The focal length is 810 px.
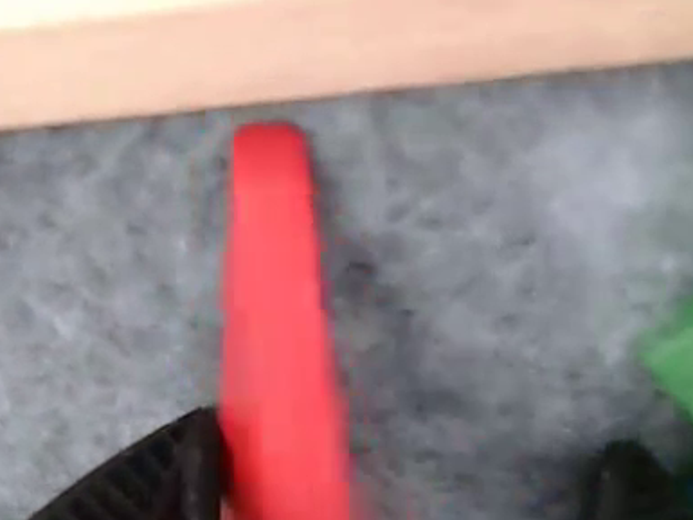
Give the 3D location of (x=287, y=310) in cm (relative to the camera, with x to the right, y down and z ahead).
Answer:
(-0.7, 0.6, 9.4)

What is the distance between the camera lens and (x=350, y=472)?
0.12 meters

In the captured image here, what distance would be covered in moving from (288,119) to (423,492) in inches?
2.33

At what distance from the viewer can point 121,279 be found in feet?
0.35

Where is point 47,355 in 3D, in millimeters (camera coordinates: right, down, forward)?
(-43, 14, 114)

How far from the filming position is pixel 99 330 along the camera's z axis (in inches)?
4.40

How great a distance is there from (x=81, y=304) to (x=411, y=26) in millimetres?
59

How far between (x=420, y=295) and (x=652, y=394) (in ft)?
0.11

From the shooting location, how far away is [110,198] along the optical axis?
103mm

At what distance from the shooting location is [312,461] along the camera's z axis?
0.10m

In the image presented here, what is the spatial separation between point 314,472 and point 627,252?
0.05 m

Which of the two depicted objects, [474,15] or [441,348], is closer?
[474,15]

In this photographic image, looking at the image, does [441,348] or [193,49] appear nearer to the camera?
[193,49]

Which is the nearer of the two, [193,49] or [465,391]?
[193,49]

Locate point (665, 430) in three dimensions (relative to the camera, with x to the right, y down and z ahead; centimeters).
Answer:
(4.3, 2.3, 11.4)

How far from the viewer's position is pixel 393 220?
102 millimetres

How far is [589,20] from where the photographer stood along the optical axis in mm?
83

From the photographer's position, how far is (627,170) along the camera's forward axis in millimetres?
98

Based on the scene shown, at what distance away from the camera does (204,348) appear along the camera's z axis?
0.366ft

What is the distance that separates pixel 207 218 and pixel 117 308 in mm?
20
